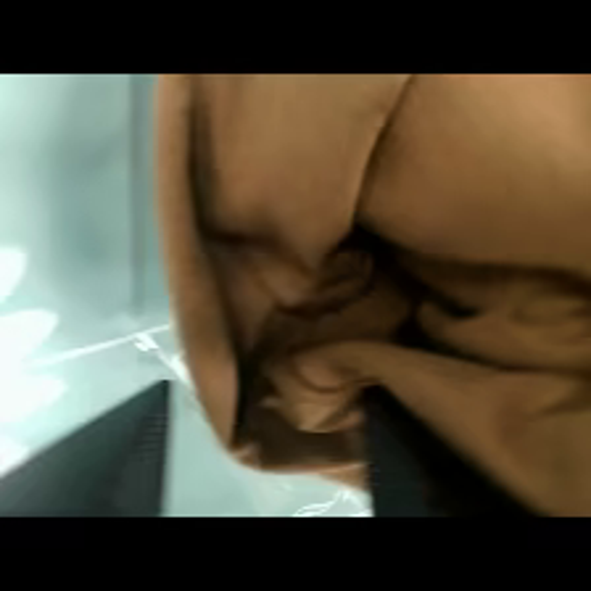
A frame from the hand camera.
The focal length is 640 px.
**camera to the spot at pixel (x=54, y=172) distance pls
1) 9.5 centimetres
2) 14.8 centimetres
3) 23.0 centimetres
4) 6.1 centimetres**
2)

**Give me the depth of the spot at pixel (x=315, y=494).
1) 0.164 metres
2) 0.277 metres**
2)

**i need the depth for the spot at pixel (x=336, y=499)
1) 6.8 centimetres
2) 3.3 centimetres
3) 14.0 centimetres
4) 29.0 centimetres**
4)

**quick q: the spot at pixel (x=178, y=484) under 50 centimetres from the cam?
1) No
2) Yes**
2)

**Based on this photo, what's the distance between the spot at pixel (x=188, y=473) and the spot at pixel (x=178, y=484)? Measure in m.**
0.005 metres

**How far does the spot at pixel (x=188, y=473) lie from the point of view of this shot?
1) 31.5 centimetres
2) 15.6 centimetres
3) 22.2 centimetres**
3)

